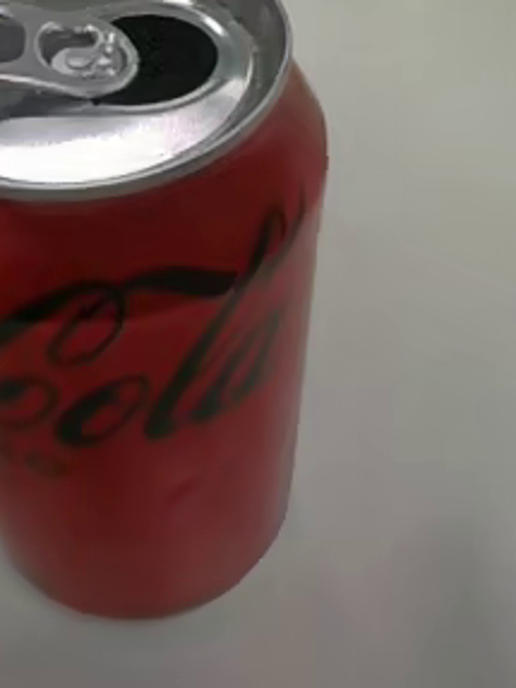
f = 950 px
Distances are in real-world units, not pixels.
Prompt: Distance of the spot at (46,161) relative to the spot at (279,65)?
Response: 3.2 cm

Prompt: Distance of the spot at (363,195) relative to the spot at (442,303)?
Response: 4.3 cm

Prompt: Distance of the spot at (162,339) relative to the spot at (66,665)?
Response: 10.1 cm

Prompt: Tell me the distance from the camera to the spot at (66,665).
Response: 19.1 cm

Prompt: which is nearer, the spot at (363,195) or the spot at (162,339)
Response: The spot at (162,339)

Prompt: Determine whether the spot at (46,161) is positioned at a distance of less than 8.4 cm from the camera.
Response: No

